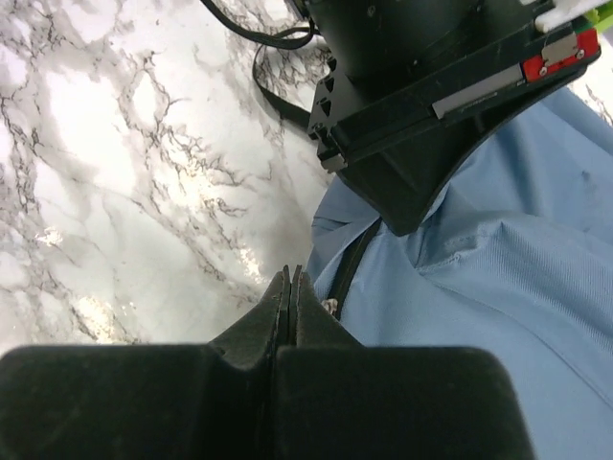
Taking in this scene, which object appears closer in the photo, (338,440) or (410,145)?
(338,440)

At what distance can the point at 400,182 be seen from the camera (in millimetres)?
183

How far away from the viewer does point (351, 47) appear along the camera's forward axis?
0.134 metres

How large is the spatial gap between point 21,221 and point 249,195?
17.6cm

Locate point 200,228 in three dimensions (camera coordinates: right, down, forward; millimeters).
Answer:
(-89, -3, 309)

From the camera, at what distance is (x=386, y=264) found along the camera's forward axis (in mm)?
223

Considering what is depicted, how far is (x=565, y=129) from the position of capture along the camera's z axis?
0.296 meters

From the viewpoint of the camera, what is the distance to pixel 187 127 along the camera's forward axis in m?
0.328

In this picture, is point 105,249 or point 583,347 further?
point 105,249

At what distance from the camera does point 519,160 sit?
0.270 meters

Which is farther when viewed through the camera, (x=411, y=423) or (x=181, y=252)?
(x=181, y=252)

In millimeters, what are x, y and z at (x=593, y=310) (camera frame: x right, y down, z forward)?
(169, 47, 221)

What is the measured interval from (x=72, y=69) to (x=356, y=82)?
0.295m

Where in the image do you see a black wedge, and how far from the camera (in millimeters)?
[407, 216], 196 millimeters

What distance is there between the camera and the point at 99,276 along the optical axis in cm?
28.7

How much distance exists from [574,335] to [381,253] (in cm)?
12.7

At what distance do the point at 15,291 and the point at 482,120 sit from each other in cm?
32.4

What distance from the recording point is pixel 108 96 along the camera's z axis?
1.054ft

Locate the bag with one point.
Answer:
(498, 317)
